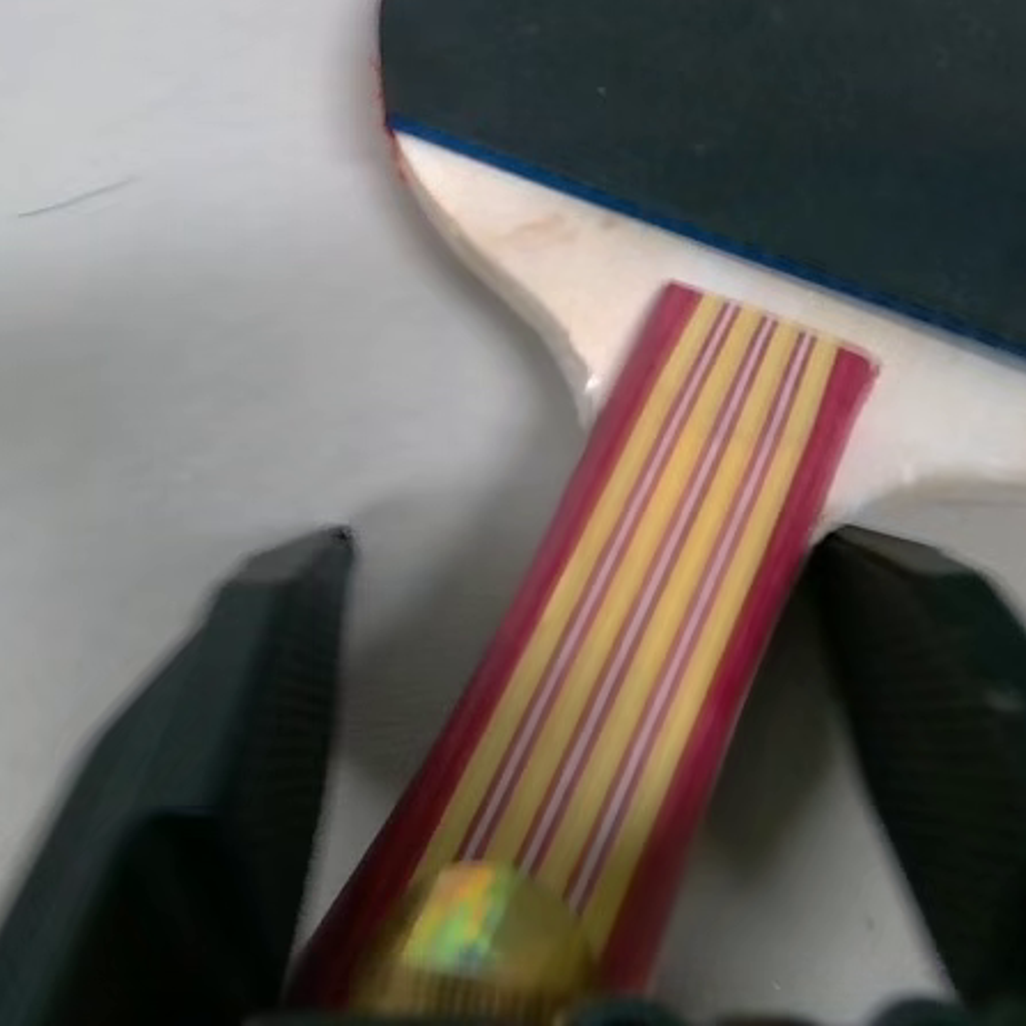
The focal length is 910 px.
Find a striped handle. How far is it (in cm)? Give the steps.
Pixel: (646, 611)
Edges: (501, 631), (722, 749)
Size in the image = sqrt((722 - 501)^2 + (749 - 631)^2) = 251 px
Real size ≈ 2.3 cm
Depth = focal length * real size / size in the image = 910 * 2.3 / 251 = 8.3 cm
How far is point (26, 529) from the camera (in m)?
0.113
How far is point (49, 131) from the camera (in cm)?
14.0
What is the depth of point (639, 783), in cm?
8.0
